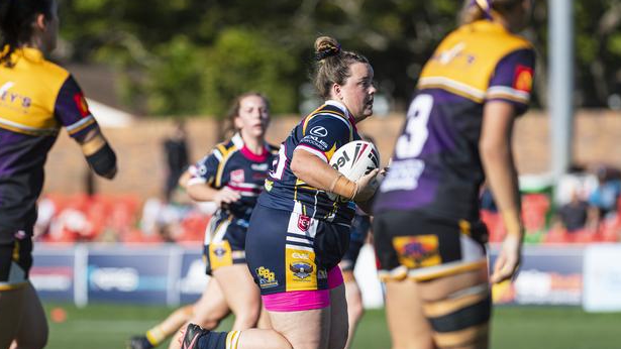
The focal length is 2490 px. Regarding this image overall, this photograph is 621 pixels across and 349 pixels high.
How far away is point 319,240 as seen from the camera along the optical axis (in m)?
12.8

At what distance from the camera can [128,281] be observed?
35940 mm

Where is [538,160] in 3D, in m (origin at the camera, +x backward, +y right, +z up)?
(-56.46, 5.17, 0.31)

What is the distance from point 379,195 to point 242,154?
24.3 feet

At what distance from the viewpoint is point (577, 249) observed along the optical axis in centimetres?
3218

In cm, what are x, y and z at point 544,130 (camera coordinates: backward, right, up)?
(-5590, 525, 99)

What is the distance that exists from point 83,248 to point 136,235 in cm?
483

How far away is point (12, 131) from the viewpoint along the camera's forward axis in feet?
37.8

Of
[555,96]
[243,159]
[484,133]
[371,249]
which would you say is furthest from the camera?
[555,96]

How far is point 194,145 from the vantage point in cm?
5938

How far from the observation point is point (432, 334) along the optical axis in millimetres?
9936

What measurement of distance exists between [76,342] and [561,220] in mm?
14758

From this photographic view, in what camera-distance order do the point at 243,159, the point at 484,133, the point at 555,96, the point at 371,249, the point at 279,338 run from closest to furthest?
the point at 484,133
the point at 279,338
the point at 243,159
the point at 371,249
the point at 555,96

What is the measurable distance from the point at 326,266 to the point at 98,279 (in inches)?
920

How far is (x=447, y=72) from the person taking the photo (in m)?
9.76

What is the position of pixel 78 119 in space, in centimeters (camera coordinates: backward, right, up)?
(-1174, -109, 26)

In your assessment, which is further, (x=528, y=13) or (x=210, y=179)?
(x=210, y=179)

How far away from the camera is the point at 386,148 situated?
185 ft

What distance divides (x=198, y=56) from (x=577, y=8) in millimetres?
13605

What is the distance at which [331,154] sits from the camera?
12180 millimetres

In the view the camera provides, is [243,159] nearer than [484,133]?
No

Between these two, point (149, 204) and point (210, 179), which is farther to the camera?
point (149, 204)

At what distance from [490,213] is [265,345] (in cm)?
2575
